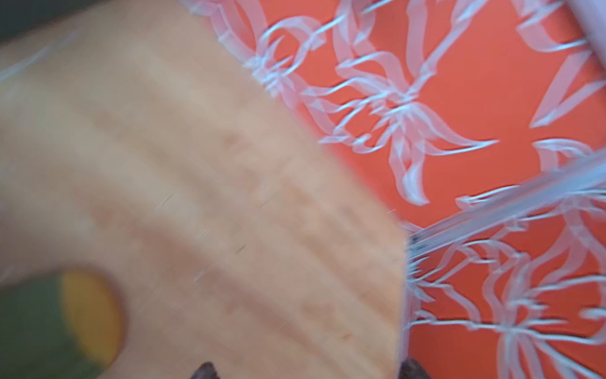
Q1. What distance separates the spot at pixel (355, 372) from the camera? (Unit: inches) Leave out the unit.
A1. 14.8

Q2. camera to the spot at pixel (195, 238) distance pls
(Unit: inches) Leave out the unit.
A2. 12.8

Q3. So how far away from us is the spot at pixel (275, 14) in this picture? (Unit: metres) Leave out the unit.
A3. 0.503

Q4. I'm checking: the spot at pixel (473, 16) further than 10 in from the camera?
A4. Yes

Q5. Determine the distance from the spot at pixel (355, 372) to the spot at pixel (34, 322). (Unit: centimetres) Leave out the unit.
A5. 32.9

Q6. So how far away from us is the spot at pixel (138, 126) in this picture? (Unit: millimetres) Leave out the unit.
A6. 345

